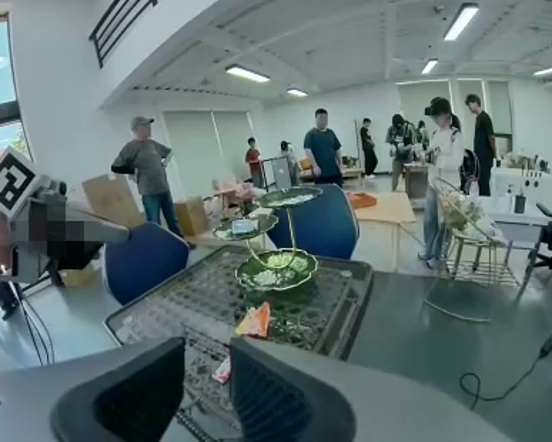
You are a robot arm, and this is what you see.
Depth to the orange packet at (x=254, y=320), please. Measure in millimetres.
Roughly 448 millimetres

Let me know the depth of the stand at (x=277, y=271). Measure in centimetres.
Roughly 65.7 centimetres

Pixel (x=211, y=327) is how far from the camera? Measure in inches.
Roughly 19.5 inches

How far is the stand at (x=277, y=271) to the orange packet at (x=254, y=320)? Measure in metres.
Roughly 0.224 metres

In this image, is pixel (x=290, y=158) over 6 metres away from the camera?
No

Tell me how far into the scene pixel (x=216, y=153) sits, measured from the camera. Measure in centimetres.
Roughly 497.4 centimetres

